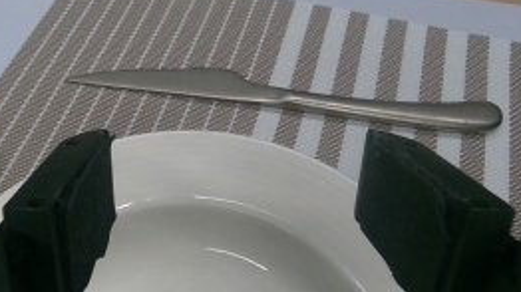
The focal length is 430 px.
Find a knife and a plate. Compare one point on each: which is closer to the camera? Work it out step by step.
Knife: pixel (279, 96), depth ≈ 23.0 cm
Plate: pixel (239, 279), depth ≈ 18.5 cm
Depths: 18.5 < 23.0
Closer to the camera: plate
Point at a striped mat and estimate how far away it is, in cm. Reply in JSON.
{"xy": [199, 22], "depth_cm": 26.6}
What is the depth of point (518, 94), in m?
0.228
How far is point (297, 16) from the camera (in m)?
0.264
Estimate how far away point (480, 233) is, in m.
0.069
